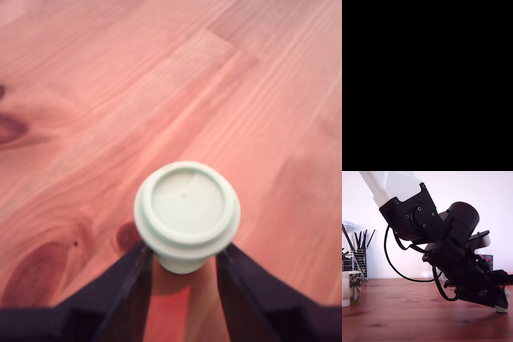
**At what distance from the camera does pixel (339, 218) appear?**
~16.2cm

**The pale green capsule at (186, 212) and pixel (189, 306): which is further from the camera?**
pixel (189, 306)

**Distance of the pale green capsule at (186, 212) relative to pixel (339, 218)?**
~9.6cm

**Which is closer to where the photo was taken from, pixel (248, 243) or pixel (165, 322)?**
pixel (165, 322)

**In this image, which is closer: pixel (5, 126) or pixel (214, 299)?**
pixel (214, 299)

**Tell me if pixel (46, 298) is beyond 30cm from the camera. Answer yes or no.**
no

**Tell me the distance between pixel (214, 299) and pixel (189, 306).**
~1.1cm

